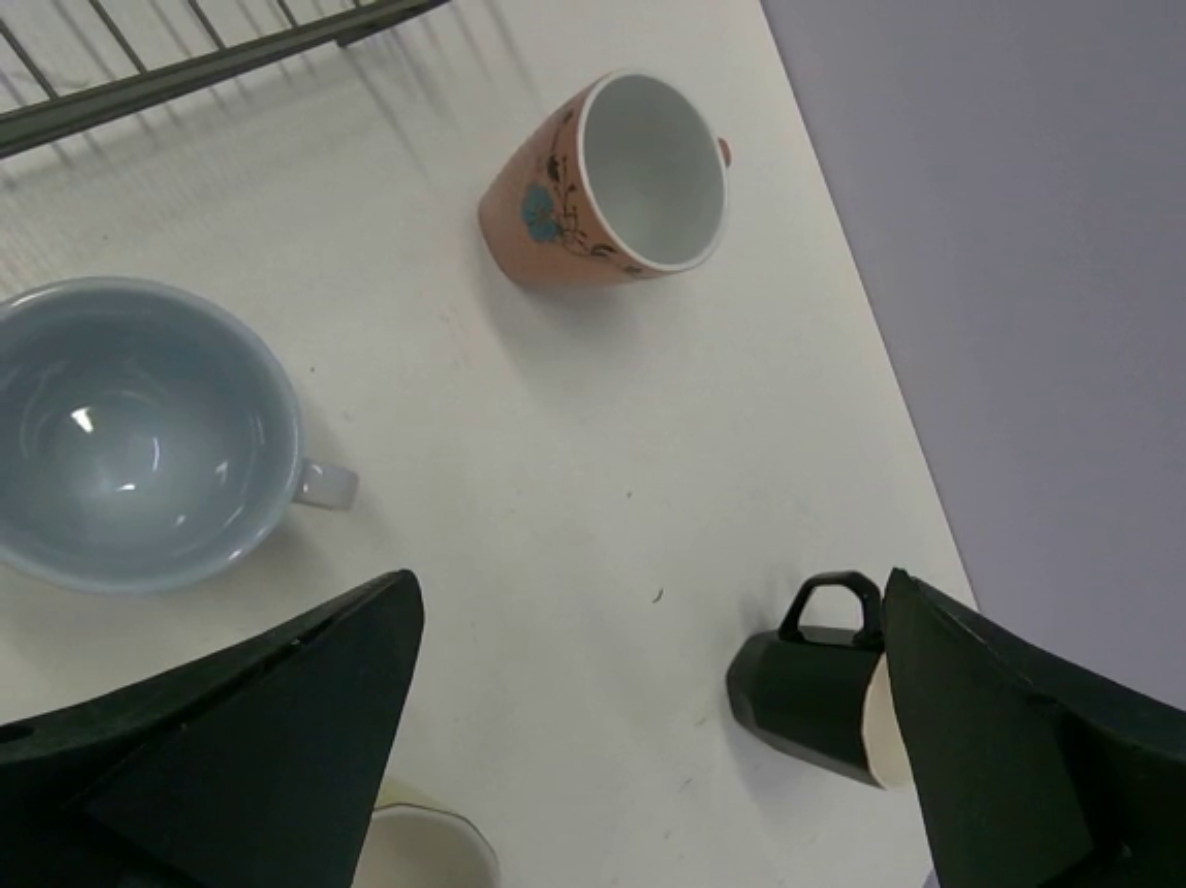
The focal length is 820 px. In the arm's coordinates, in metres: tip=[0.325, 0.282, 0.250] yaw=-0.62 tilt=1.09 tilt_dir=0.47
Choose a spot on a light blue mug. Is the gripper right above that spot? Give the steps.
Light blue mug: pixel (153, 463)
Where the gripper would land: (284, 549)
Error right in the picture ≈ -0.049 m
Error up in the picture ≈ 0.033 m
Picture right, in the arm's axes = (cos(yaw), sin(yaw)) = (cos(-0.62), sin(-0.62)) = (0.814, -0.581)
Picture up, in the arm's axes = (-sin(yaw), cos(yaw)) = (0.581, 0.814)
Move = error right · picture right + error up · picture up = -0.049 · (0.814, -0.581) + 0.033 · (0.581, 0.814) = (-0.021, 0.055) m
New position = tip + move = (0.325, 0.282) + (-0.021, 0.055) = (0.304, 0.337) m
Length of the move = √((-0.021)² + 0.055²) = 0.059 m
Lined up (within 0.02 m)? 0.059 ≥ 0.02, so no
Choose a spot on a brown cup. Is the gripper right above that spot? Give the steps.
Brown cup: pixel (616, 135)
Where the gripper would land: (284, 549)
Error right in the picture ≈ 0.115 m
Error up in the picture ≈ 0.181 m
Picture right, in the arm's axes = (cos(yaw), sin(yaw)) = (cos(-0.62), sin(-0.62)) = (0.814, -0.581)
Picture up, in the arm's axes = (-sin(yaw), cos(yaw)) = (0.581, 0.814)
Move = error right · picture right + error up · picture up = 0.115 · (0.814, -0.581) + 0.181 · (0.581, 0.814) = (0.199, 0.081) m
New position = tip + move = (0.325, 0.282) + (0.199, 0.081) = (0.524, 0.363) m
Length of the move = √(0.199² + 0.081²) = 0.215 m
Lined up (within 0.02 m)? 0.215 ≥ 0.02, so no
